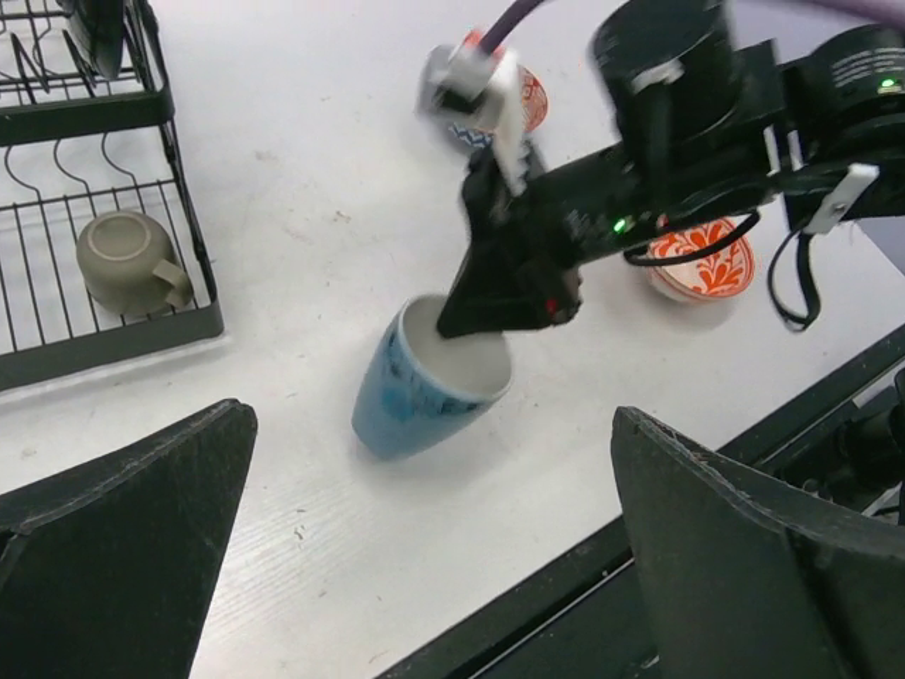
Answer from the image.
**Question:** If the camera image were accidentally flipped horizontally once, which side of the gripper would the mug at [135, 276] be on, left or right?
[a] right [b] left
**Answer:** [a]

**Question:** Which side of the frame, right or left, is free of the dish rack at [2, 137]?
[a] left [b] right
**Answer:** [b]

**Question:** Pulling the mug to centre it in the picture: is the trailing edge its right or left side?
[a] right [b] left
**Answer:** [b]

